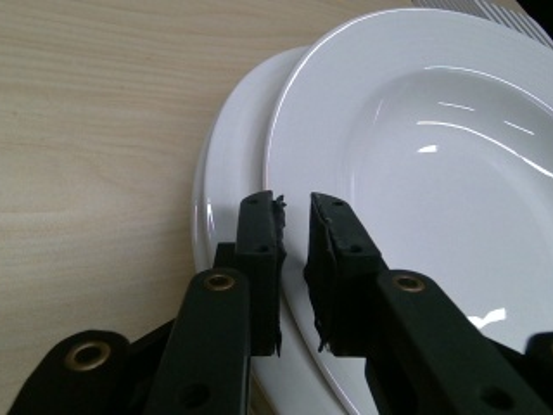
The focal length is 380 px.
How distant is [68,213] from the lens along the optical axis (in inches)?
5.26

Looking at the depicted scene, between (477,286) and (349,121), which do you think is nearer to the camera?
(349,121)

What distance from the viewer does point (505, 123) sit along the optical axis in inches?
7.84

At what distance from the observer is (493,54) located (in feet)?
0.629

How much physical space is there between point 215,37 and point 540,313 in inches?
8.89

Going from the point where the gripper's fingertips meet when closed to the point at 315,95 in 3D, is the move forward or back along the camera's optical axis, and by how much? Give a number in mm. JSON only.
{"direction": "forward", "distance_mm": 30}

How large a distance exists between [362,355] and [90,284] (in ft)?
0.308

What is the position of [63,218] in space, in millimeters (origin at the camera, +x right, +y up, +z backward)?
(-77, -4, -132)

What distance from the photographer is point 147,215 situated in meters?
0.147

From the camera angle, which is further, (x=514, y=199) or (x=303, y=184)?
(x=514, y=199)

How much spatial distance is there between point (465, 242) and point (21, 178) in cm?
19.2

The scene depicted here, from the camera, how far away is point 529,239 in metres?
0.194

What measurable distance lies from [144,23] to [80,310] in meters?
0.159

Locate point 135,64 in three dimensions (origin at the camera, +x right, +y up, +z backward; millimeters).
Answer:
(-71, 72, -184)

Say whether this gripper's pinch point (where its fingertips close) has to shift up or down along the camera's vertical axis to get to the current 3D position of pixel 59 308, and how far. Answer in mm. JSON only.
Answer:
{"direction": "down", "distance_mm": 26}

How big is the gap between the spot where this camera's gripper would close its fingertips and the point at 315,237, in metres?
0.023

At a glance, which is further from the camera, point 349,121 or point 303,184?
point 349,121

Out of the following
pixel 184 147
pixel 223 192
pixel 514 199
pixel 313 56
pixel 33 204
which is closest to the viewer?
pixel 223 192

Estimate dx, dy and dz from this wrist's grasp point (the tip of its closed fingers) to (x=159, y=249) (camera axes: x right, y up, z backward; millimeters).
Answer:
(-51, -10, -30)

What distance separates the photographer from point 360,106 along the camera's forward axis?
162 millimetres

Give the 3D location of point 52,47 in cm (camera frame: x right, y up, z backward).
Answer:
(-10.3, 7.4, -16.7)

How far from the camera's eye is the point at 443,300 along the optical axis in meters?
0.066

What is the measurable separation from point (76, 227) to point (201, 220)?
0.204 feet

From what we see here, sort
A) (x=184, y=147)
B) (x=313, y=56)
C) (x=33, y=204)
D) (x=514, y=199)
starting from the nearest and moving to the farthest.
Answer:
(x=33, y=204) → (x=313, y=56) → (x=184, y=147) → (x=514, y=199)

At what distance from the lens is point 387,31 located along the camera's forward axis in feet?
0.573

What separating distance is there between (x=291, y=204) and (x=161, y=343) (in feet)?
0.191

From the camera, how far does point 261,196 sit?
0.315 ft
